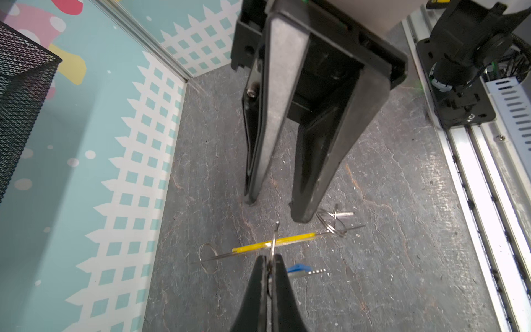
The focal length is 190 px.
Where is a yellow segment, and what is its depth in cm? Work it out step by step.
Location: (72, 67)
Endpoints: (59, 72), (73, 54)
Span in pixels = √((73 − 59)² + (72 − 54)²) = 23 px
True span ≈ 5.5 cm
Distance = focal length × true span ÷ span in pixels = 190 × 5.5 ÷ 23 = 45.4 cm
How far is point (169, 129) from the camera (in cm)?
68.6
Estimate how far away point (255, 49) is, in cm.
12.3
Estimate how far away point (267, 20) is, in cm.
8.4
